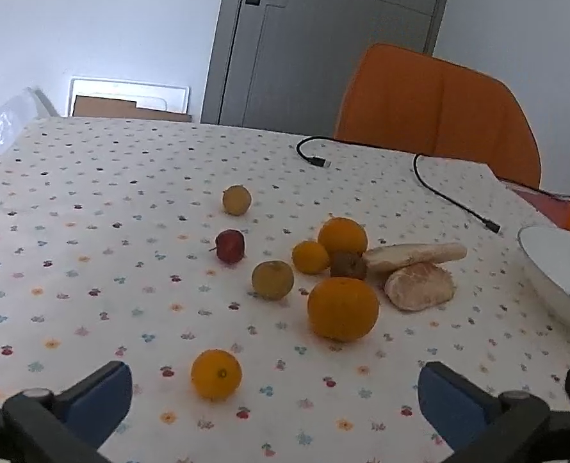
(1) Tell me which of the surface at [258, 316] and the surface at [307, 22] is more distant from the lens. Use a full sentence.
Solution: When the surface at [258, 316] and the surface at [307, 22] are compared by camera distance, the farther is the surface at [307, 22].
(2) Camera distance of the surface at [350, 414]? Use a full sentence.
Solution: In this image, the depth of the surface at [350, 414] is roughly 23.1 centimetres.
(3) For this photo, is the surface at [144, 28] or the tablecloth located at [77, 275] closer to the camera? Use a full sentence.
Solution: Of the surface at [144, 28] and the tablecloth located at [77, 275], the lower depth value goes to the tablecloth located at [77, 275].
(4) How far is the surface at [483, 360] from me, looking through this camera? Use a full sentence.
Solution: From the look of it, the surface at [483, 360] is 29.3 centimetres from the camera.
